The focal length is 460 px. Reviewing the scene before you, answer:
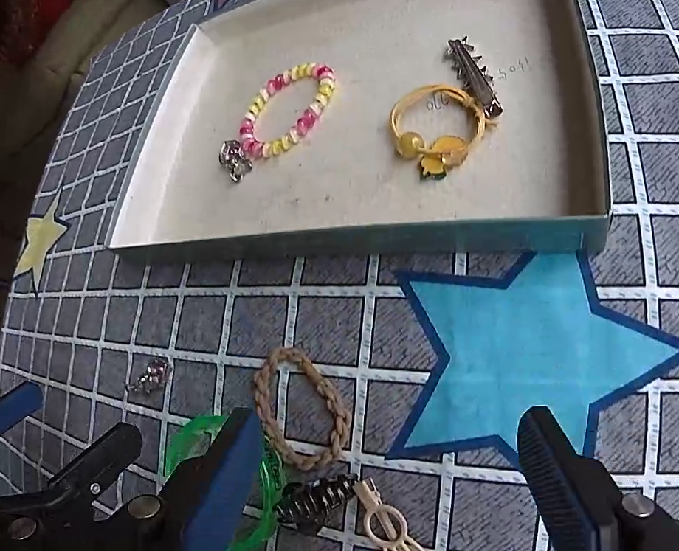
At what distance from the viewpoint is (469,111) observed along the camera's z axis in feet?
0.71

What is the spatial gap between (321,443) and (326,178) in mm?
138

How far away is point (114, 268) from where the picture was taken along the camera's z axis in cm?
32.0

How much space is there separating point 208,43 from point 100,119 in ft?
0.56

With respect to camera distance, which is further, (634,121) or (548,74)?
(548,74)

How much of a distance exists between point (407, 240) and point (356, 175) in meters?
0.06

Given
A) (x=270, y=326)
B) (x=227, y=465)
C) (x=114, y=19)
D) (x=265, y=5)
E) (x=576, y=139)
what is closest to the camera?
(x=227, y=465)

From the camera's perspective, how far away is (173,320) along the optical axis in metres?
0.27

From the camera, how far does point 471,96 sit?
0.704 feet

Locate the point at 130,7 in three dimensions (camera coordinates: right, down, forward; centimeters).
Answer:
(-63.2, -78.5, 105.9)

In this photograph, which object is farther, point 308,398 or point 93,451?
point 308,398

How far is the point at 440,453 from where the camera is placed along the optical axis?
0.580ft

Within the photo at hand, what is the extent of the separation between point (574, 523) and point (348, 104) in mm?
242

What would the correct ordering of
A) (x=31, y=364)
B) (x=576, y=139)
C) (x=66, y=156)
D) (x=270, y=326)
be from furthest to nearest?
(x=66, y=156), (x=31, y=364), (x=270, y=326), (x=576, y=139)

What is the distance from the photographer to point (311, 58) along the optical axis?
286 mm

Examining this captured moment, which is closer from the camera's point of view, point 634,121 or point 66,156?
point 634,121

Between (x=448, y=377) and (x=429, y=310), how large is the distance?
31 millimetres

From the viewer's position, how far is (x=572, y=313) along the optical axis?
170 mm

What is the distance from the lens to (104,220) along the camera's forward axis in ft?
1.15

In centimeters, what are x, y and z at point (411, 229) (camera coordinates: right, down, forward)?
(2.9, -1.9, 18.0)

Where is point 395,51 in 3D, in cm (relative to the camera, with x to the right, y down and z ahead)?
(3.1, -13.9, 25.4)

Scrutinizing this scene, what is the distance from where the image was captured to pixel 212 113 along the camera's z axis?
1.041ft

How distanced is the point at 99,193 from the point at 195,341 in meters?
0.21
